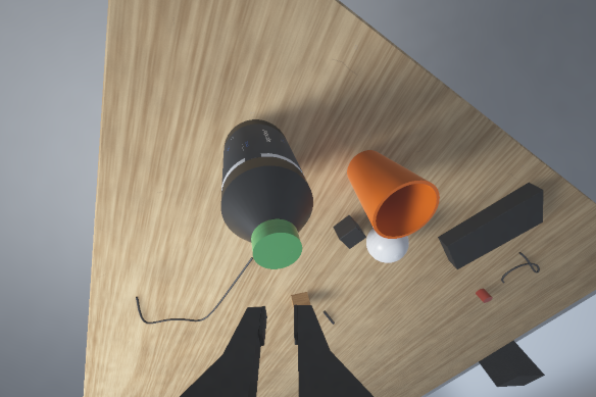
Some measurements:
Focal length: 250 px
side-to-side offset of the cup @ (399,206) from fingertips
Roughly is fine. Tell me briefly.
Answer:
12 cm right, roughly.
side-to-side offset of the box @ (494,226) from fingertips
Roughly is fine. Tell me briefly.
Answer:
Maybe 32 cm right.
Am I, at my fingertips, closer than 13 cm to the ball @ (386,247)? Return a boolean.
Answer:
False
Which way must you shift to be aligned with the point at (320,188): left or right? Tell me briefly.
Answer:
Right.
If you want to line up with the bottle @ (264,193), is it a left or a right move? Tell me briefly.
Answer:
Hmm, left.
Right or left: which way to slide the gripper toward the block @ (349,232)? Tell me briefly.
Answer:
right
46 cm forward along the gripper axis — would that still leave it short of the block @ (300,299)? Return a boolean.
Answer:
False
Is the gap between the fingertips and the point at (195,317) smaller than 20 cm? Return a boolean.
Answer:
False
